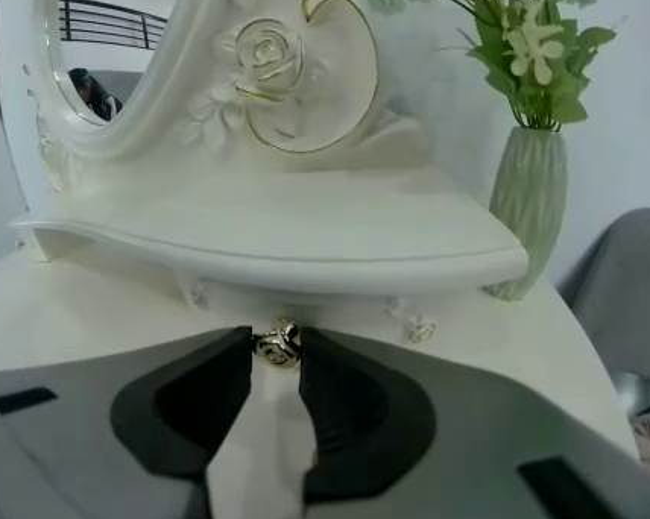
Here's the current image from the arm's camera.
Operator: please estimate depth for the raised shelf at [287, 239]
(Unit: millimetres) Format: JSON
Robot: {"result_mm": 88}
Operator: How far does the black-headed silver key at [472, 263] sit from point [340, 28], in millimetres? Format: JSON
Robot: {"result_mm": null}
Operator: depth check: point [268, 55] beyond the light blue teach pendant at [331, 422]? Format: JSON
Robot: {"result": null}
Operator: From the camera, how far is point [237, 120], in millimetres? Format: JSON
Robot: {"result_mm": 170}
